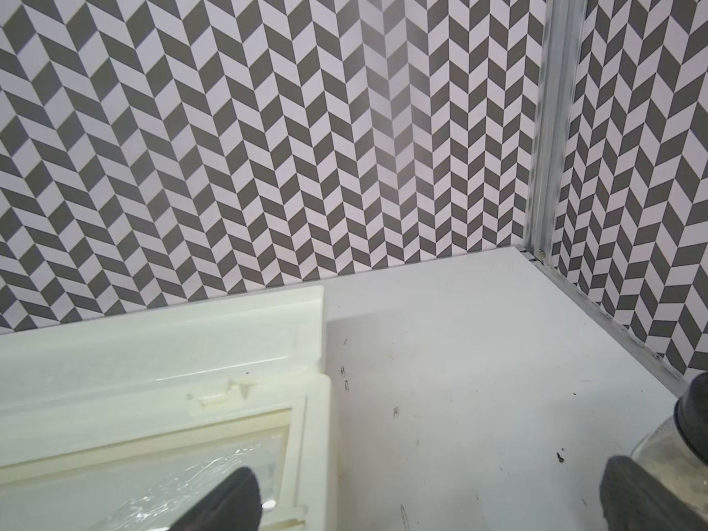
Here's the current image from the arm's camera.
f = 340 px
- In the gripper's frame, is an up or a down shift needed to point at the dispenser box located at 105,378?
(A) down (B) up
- (A) down
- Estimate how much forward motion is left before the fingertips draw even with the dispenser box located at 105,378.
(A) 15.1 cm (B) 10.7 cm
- (A) 15.1 cm
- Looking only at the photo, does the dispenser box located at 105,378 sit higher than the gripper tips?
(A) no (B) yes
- (B) yes
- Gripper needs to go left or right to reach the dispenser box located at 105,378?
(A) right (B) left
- (B) left
